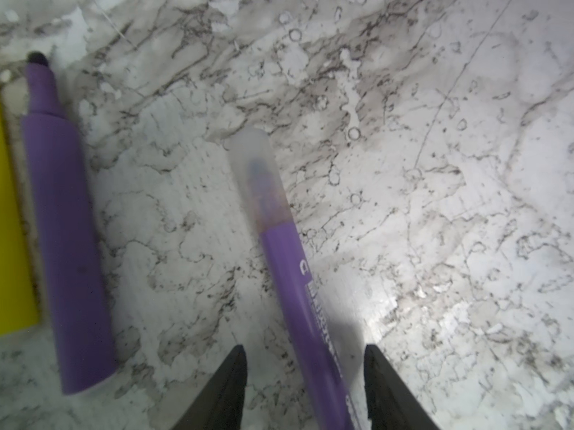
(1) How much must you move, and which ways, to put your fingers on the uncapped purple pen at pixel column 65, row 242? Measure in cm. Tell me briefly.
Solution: 8.6cm left, 4.2cm up and 1.2cm forward in the hand's frame.
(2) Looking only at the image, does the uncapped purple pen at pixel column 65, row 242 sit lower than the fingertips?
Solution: No.
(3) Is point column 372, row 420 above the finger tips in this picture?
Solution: No.
